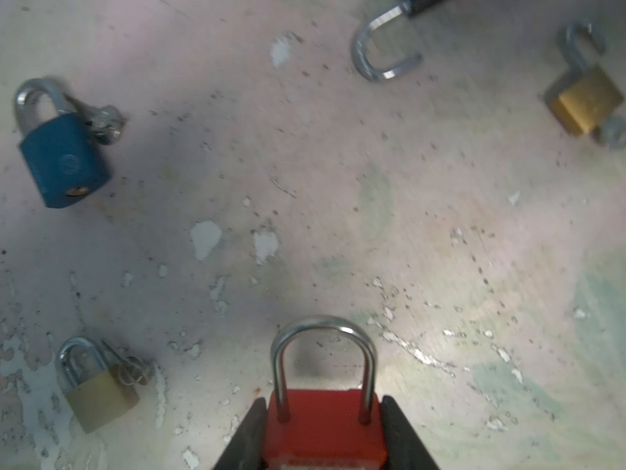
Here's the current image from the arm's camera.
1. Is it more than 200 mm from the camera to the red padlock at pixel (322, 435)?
no
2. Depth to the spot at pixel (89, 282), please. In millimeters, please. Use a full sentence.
The depth at the spot at pixel (89, 282) is 163 mm.
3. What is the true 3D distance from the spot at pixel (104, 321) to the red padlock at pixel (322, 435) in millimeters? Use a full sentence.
The distance of the spot at pixel (104, 321) from the red padlock at pixel (322, 435) is about 155 mm.
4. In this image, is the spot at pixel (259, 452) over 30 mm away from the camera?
yes
